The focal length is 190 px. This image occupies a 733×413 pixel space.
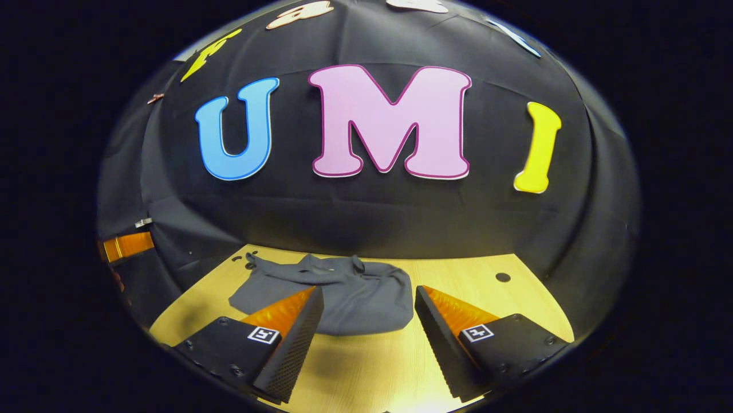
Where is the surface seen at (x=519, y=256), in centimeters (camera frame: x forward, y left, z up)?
(51.2, -59.8, -20.3)

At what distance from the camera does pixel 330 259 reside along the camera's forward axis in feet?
1.897

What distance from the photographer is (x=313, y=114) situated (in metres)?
0.343

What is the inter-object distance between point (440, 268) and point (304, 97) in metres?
0.660

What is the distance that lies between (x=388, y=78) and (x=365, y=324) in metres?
0.602

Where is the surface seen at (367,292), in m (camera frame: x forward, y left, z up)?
(0.435, -0.001, -0.241)

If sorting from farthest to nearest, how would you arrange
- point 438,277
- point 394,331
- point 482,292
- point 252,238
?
point 252,238 > point 438,277 > point 482,292 > point 394,331

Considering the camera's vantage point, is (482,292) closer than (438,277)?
Yes

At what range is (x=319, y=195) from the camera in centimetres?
46.1

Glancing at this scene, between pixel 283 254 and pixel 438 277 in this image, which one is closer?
pixel 438 277

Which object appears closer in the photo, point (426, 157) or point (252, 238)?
point (426, 157)

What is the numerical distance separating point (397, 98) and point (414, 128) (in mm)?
82

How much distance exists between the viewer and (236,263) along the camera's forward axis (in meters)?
0.545

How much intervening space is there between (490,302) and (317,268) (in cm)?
52.2

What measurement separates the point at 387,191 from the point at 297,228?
12.29 inches

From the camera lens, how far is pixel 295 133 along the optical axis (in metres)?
0.369

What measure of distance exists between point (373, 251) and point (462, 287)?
30.7cm

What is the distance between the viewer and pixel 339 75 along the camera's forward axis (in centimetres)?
28.9

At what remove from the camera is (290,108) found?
0.333 m

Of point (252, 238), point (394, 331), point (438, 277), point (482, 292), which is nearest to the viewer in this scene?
point (394, 331)

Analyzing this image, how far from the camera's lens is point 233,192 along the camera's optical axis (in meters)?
0.475

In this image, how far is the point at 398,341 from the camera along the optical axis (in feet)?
0.940

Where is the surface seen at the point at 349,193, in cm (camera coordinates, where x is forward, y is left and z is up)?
(44.8, 4.6, 5.1)
